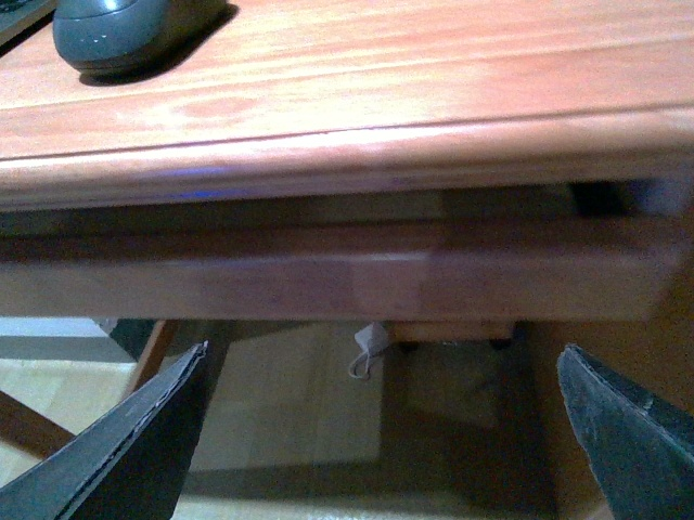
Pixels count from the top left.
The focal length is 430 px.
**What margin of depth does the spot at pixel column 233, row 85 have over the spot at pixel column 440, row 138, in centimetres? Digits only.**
4.9

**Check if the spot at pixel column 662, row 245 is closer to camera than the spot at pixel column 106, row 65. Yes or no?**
yes

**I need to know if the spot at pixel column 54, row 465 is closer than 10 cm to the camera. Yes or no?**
yes

